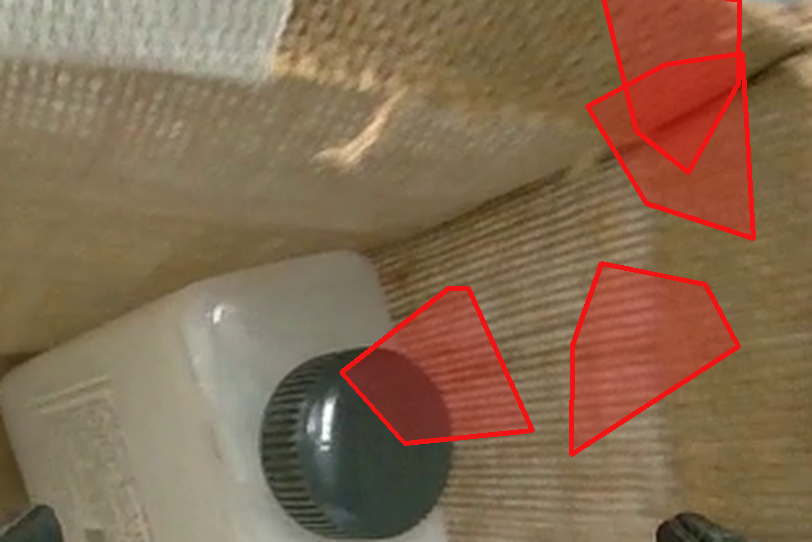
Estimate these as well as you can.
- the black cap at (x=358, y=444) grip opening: 3.5 cm
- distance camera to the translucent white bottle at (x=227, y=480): 18.8 cm
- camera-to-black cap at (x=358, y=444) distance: 18.3 cm
